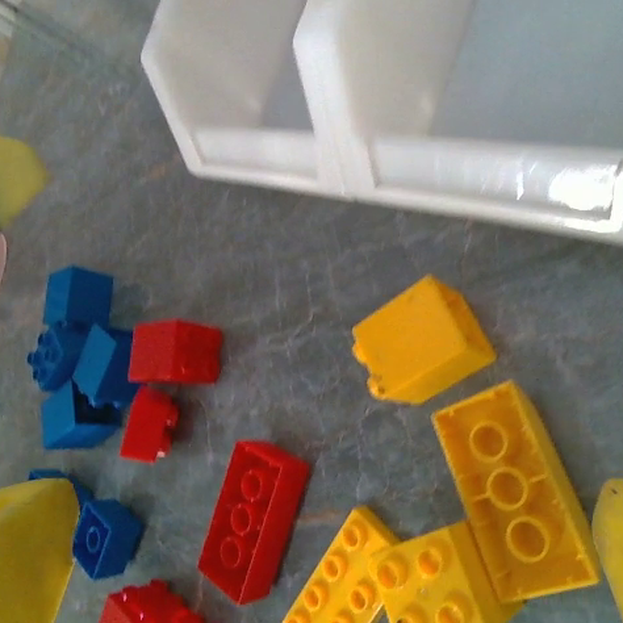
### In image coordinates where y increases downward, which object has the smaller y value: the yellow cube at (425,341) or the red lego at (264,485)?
the yellow cube

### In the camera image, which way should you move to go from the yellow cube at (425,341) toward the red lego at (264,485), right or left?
left

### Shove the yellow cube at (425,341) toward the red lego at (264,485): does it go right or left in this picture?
left

